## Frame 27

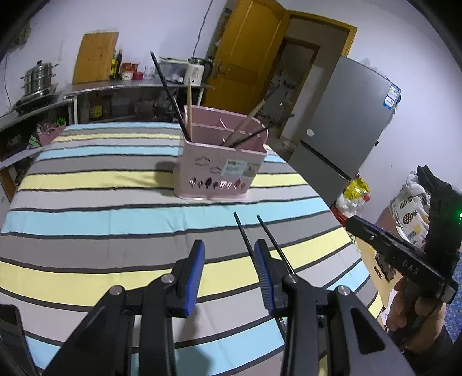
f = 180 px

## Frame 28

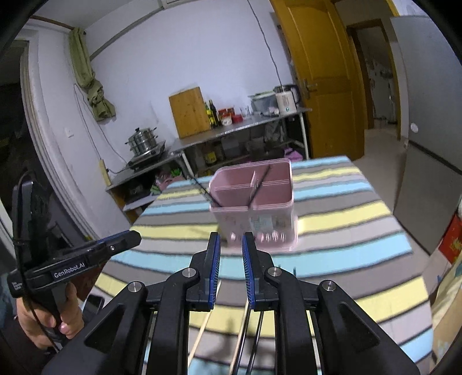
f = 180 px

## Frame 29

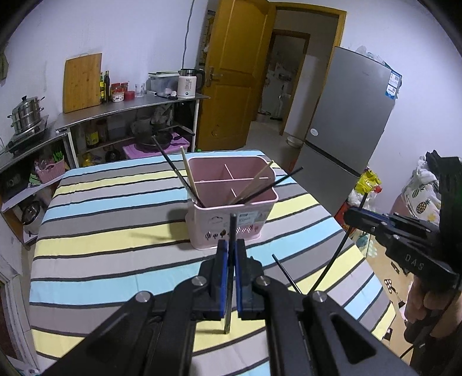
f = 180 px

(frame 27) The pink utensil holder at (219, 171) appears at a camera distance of 29.7 centimeters.
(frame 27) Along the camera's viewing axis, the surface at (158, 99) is 134.7 centimeters out.
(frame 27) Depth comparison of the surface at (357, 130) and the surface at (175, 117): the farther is the surface at (175, 117).
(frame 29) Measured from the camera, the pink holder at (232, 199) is 31.1 centimeters away.
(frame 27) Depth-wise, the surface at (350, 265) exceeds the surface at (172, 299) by 23.7 centimeters.
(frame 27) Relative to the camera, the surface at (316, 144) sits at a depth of 113.6 centimeters.
